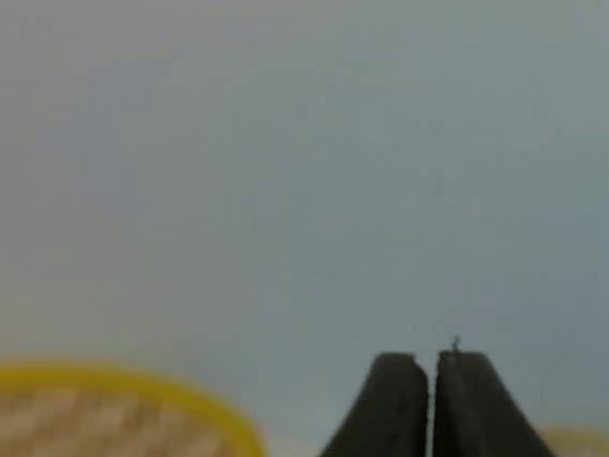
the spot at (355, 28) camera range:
551 mm.
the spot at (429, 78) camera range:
564 mm.
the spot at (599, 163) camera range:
588 mm.
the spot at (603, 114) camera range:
573 mm.
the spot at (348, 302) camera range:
638 mm.
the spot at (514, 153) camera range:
586 mm.
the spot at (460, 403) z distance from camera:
99 mm.
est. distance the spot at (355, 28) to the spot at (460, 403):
472 mm.
